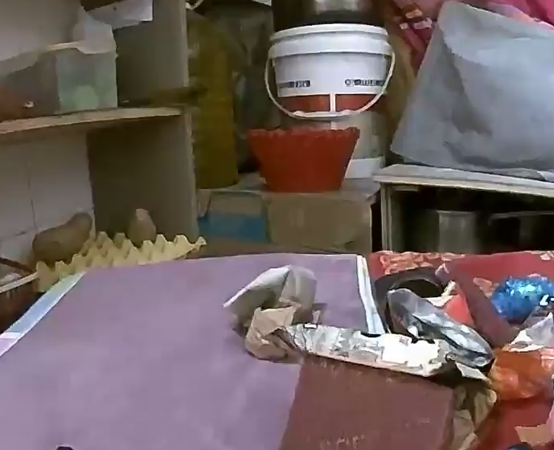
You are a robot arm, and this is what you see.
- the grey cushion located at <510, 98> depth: 90.6 cm
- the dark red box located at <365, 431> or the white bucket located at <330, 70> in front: The dark red box
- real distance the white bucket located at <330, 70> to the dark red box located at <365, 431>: 98.9 cm
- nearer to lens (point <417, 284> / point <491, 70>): Point <417, 284>
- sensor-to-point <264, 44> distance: 124.9 cm
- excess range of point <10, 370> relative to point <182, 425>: 7.9 cm
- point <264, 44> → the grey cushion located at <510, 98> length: 63.8 cm
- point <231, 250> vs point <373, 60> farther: Point <373, 60>
